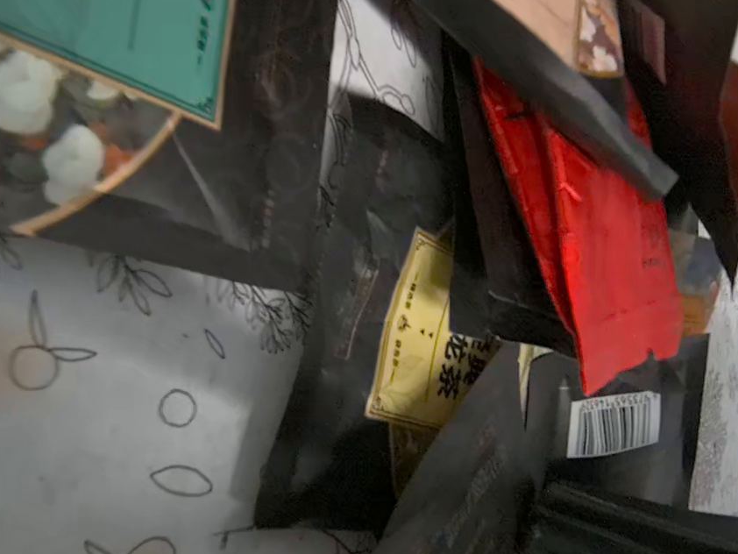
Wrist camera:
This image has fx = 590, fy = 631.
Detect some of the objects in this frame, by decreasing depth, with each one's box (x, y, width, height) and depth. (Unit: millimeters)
- red foil packet: [477, 63, 205, 331], 120 mm
- black tea packet: [254, 96, 239, 438], 115 mm

